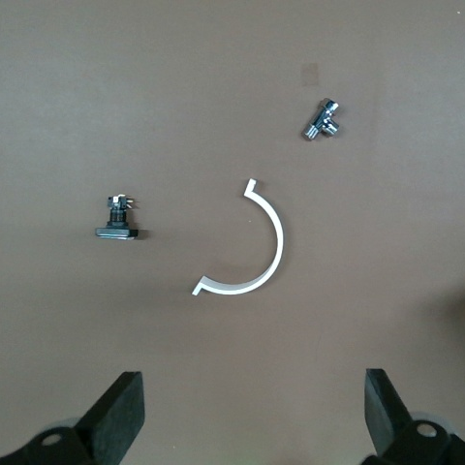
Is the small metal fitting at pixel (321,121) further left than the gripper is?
no
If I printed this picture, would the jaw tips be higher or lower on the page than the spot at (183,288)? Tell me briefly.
The jaw tips are lower in the picture.
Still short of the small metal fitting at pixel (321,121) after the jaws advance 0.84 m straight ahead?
no
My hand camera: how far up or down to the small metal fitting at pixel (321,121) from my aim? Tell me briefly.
Shift 0.191 m up to line up.
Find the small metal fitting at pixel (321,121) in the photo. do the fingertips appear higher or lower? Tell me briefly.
The fingertips are lower in the photo.
